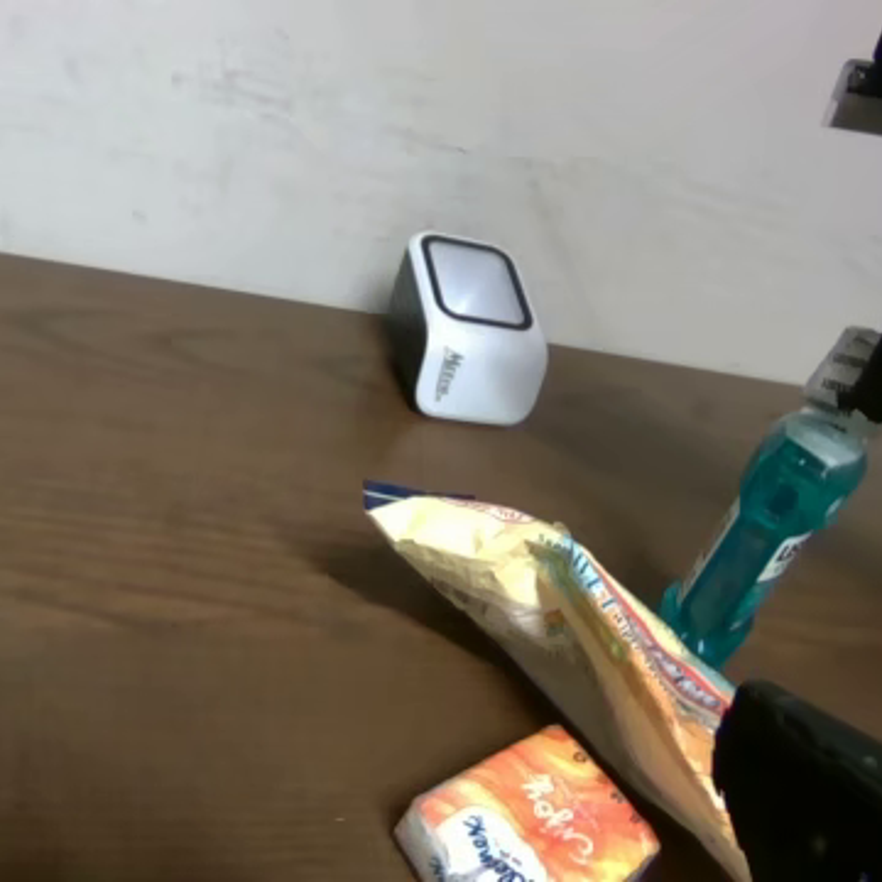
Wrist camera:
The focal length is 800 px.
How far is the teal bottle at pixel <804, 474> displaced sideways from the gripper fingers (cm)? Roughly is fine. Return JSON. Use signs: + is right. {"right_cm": 19}
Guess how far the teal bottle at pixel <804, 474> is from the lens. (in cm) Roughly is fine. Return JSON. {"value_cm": 32}
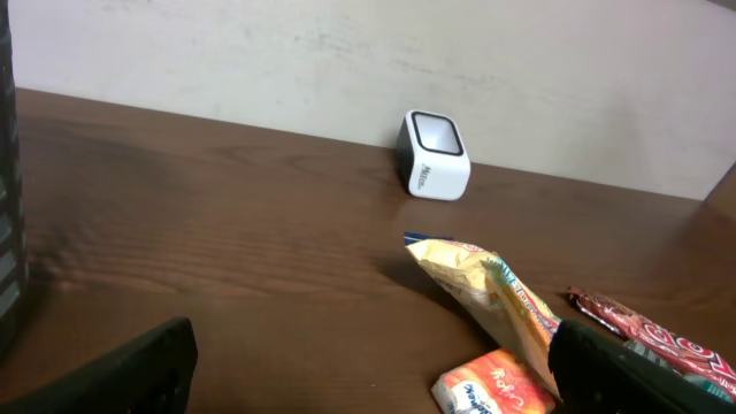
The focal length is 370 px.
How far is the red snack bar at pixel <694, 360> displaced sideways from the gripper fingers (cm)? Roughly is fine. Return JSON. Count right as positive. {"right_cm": 31}
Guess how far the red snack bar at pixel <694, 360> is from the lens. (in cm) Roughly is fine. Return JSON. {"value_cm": 36}
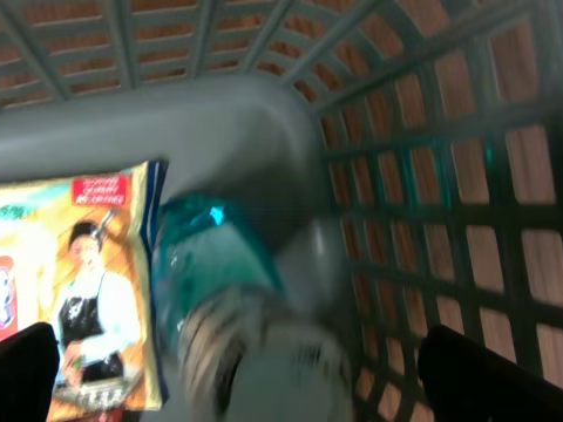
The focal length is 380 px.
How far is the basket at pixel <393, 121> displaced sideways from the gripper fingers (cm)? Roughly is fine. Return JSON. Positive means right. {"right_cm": 7}
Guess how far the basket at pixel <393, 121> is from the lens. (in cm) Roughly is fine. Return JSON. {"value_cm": 18}
